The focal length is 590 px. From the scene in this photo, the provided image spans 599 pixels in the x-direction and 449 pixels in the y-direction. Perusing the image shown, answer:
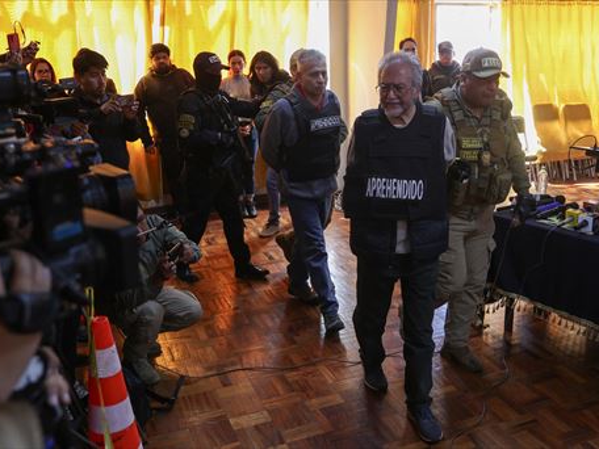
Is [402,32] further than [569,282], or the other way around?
[402,32]

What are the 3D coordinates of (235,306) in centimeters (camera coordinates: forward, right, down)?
(350, -37, 48)

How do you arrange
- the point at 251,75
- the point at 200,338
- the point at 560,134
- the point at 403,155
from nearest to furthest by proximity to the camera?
the point at 403,155, the point at 200,338, the point at 251,75, the point at 560,134

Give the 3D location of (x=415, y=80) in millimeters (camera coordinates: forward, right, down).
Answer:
(2087, 415, -513)

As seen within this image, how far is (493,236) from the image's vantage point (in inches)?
113

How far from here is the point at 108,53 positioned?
504 cm

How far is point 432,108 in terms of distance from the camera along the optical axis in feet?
7.01

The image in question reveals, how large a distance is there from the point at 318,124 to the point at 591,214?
1.37 m

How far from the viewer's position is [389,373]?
2.69 metres

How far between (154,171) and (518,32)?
14.6 ft

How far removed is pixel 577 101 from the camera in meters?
7.14

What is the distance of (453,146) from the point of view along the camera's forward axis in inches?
92.2

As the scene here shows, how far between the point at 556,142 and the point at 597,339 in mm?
4998

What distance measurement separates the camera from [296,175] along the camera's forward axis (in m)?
3.04

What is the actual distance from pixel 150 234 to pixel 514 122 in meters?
1.68

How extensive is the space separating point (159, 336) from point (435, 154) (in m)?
1.80

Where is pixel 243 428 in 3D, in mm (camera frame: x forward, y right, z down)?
(2333, -217, 799)

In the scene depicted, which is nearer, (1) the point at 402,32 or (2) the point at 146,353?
(2) the point at 146,353

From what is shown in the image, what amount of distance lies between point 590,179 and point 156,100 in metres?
5.09

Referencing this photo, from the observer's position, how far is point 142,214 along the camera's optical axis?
2208 mm

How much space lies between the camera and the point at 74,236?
95 cm

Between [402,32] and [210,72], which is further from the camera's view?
[402,32]

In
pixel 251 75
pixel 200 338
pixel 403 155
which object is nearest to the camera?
pixel 403 155
